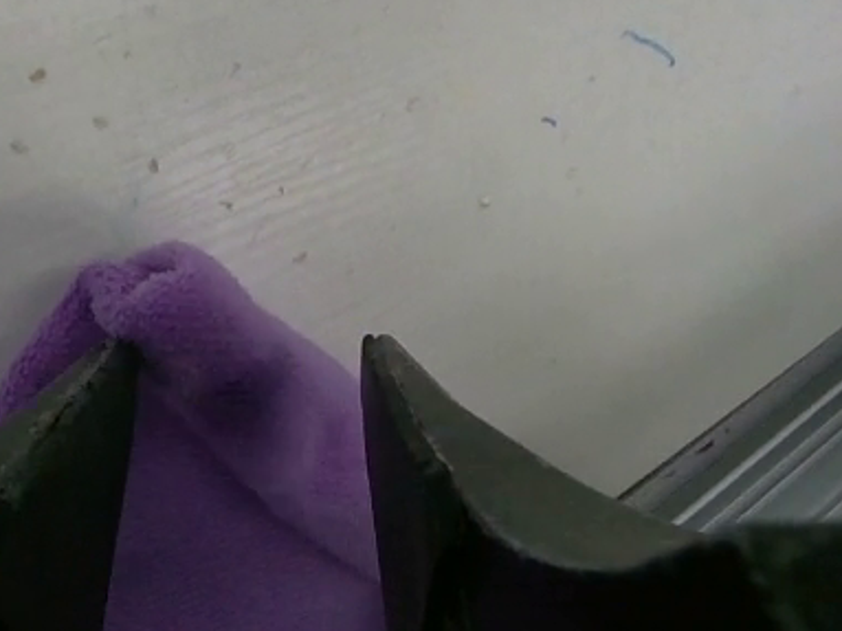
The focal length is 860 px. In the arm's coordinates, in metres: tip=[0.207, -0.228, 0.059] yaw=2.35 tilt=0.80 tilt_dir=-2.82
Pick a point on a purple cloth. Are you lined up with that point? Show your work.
Purple cloth: pixel (247, 588)
Where the gripper would land, going straight down: (207, 315)
Gap right in the image ~ 0.015 m
Gap up in the image ~ -0.071 m
Image right, in the arm's axes = (cos(yaw), sin(yaw)) = (cos(2.35), sin(2.35)) = (-0.703, 0.711)
Image up, in the arm's axes = (-sin(yaw), cos(yaw)) = (-0.711, -0.703)
Move = gap right * image right + gap up * image up = 0.015 * (-0.703, 0.711) + (-0.071) * (-0.711, -0.703) = (0.040, 0.061) m
Target = tip + move = (0.207, -0.228) + (0.040, 0.061) = (0.247, -0.167) m
Length of the move = sqrt(0.040**2 + 0.061**2) = 0.073 m
Lined up (within 0.02 m)? 0.073 >= 0.02, so no
